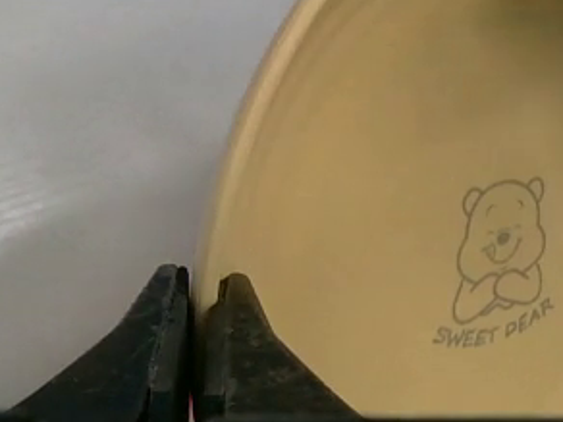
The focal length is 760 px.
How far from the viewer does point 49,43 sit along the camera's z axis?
28.4 centimetres

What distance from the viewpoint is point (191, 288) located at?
0.429 feet

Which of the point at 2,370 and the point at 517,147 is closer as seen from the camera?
the point at 517,147

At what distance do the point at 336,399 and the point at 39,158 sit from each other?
0.21 m

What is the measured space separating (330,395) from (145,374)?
2.3 centimetres

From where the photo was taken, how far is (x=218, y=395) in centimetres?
8.6

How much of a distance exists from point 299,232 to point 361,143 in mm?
23

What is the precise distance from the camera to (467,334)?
187 mm

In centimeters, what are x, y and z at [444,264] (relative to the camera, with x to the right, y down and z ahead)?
(3.8, 1.3, 17.9)

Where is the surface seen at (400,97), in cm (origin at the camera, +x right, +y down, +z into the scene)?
(2.5, -2.5, 16.4)

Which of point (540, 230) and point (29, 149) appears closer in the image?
point (540, 230)

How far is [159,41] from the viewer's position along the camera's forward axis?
0.31 meters

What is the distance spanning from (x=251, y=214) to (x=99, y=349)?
0.181ft

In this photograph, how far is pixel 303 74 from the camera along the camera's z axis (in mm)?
151

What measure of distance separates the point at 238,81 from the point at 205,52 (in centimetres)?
1.9

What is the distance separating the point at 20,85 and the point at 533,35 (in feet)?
0.60

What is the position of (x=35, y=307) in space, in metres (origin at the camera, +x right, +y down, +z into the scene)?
(-0.086, 0.034, 0.260)

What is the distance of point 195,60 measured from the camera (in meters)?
0.32

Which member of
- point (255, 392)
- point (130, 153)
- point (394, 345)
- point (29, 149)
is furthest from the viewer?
point (130, 153)

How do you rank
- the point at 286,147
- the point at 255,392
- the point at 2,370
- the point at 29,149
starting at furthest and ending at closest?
the point at 29,149
the point at 2,370
the point at 286,147
the point at 255,392

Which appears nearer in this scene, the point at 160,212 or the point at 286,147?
the point at 286,147

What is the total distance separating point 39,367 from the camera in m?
0.26

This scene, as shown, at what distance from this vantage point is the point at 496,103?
0.586 feet
